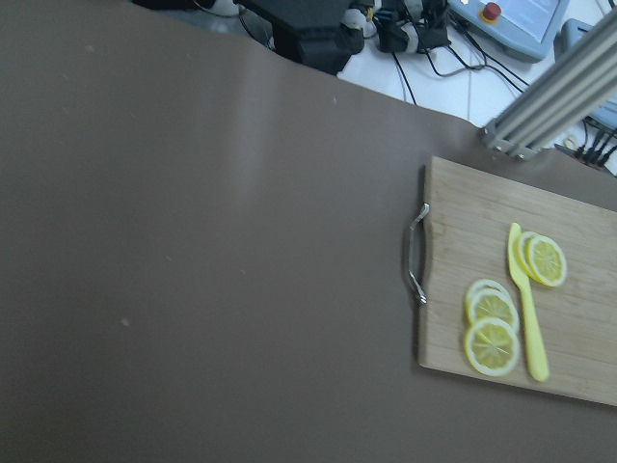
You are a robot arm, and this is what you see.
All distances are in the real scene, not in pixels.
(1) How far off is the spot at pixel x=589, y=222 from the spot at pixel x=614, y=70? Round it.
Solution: 19 cm.
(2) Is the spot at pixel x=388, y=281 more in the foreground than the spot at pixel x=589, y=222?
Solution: Yes.
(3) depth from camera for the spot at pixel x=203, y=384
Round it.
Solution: 40 cm.
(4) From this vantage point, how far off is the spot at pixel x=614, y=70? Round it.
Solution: 45 cm.
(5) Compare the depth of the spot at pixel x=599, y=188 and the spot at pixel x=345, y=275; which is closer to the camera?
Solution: The spot at pixel x=345, y=275.
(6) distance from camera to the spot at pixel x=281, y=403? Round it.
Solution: 41 cm.
